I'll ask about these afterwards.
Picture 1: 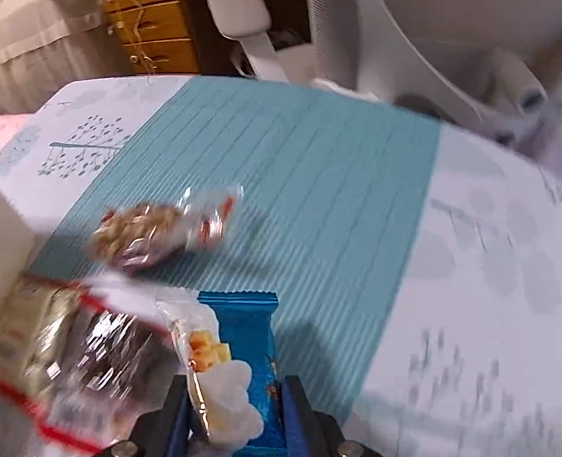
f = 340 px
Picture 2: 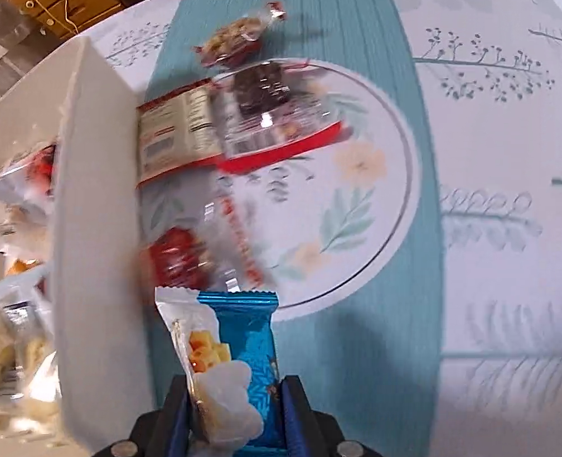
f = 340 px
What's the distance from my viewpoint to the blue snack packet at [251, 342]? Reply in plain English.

The camera is separated from the blue snack packet at [251, 342] by 4.9 in.

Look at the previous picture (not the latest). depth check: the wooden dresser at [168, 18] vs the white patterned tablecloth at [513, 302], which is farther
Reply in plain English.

In terms of distance to the camera, between the wooden dresser at [168, 18] and the white patterned tablecloth at [513, 302] the larger belongs to the wooden dresser.

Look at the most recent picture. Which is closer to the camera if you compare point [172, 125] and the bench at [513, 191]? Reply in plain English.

Comparing point [172, 125] and the bench at [513, 191], the smaller distance from the camera belongs to the bench at [513, 191].

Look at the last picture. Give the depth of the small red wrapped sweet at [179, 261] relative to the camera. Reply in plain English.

The range from the camera to the small red wrapped sweet at [179, 261] is 7.3 in.

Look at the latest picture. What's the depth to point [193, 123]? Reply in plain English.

The z-distance from the camera to point [193, 123] is 9.4 in.

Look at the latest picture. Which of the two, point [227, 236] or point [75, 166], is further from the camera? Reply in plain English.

Between point [75, 166] and point [227, 236], the one that lies farther from the camera is point [227, 236].

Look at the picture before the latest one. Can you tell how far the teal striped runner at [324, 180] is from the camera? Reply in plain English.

Along the camera's viewing axis, the teal striped runner at [324, 180] is 8.6 in out.

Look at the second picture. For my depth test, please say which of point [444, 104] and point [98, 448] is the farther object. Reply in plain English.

Between point [444, 104] and point [98, 448], the one lying at greater depth is point [444, 104].

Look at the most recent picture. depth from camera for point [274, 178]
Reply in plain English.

The depth of point [274, 178] is 8.8 in.

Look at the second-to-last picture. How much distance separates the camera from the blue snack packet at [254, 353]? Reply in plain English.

The distance from the camera to the blue snack packet at [254, 353] comes out to 4.7 in.

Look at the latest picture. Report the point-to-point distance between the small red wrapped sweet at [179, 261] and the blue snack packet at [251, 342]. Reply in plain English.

distance from the small red wrapped sweet at [179, 261] to the blue snack packet at [251, 342] is roughly 3.2 in

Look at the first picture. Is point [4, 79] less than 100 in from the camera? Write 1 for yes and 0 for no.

1

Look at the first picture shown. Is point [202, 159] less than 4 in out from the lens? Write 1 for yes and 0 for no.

0

